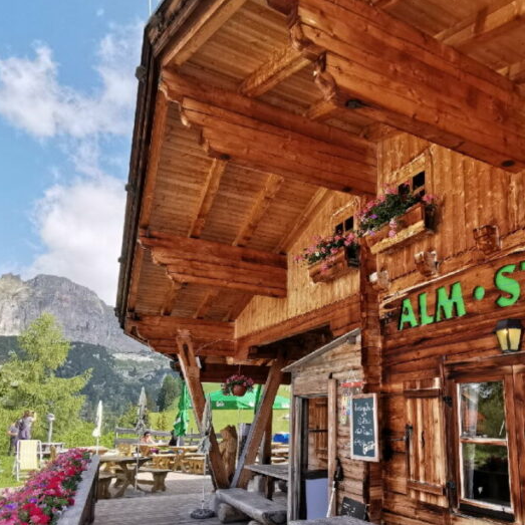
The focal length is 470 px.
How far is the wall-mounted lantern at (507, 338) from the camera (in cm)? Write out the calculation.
Edge pixels: (509, 318), (509, 353)
Actual size ~ 30.2 cm
Apparent size = 353 - 318 = 35 px
Distance = focal length * actual size / apparent size = 470 * 30.2 / 35 = 405.5 cm
